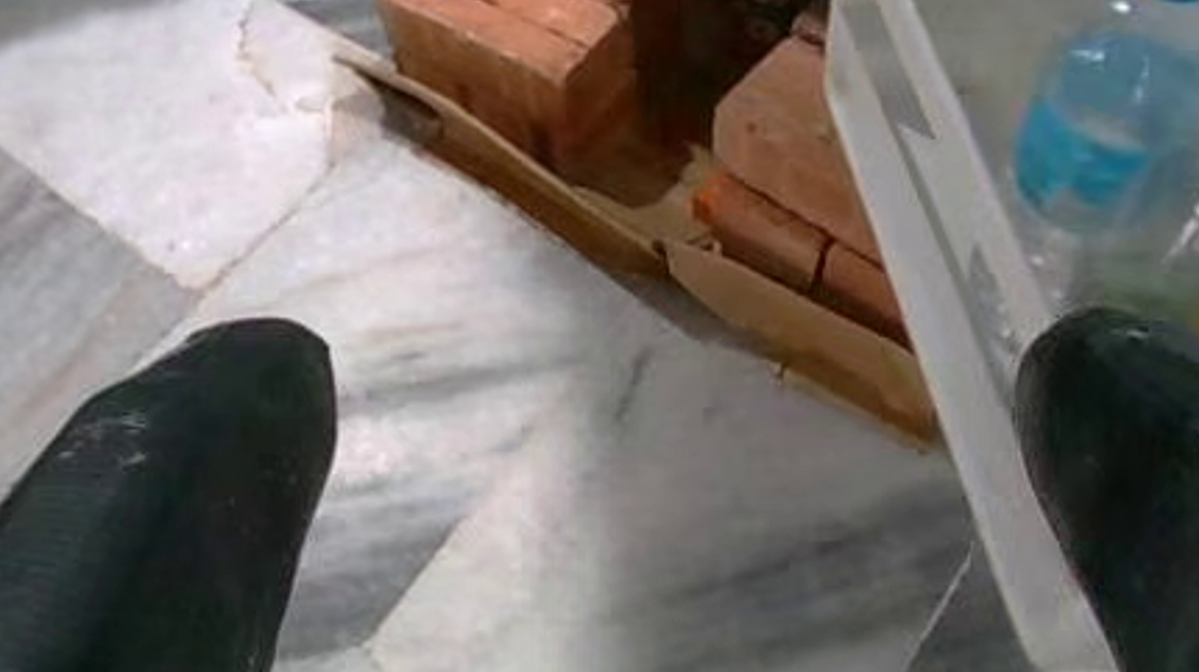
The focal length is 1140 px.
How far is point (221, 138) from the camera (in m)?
1.039
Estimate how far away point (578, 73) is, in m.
0.893
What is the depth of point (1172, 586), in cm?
7.7
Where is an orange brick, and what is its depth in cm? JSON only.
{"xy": [776, 143], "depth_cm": 76.3}
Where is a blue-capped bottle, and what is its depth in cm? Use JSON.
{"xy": [1130, 87], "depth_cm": 41.3}
